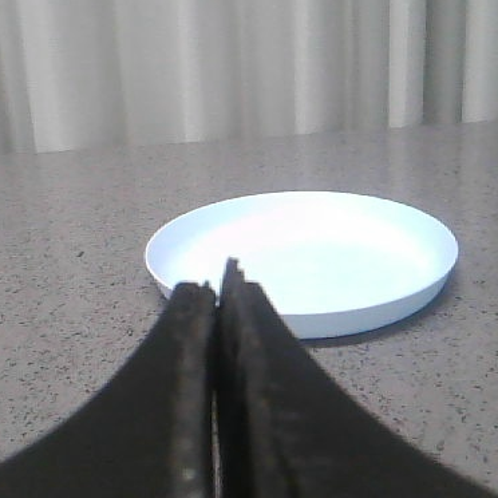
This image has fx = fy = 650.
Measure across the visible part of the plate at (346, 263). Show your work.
Physical size ≈ 17.3 cm
Edge pixels: (146, 265), (453, 265)
Apparent size = 453 - 146 = 307 px
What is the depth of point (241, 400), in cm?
8.7
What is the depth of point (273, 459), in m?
0.068
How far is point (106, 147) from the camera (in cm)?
75.9
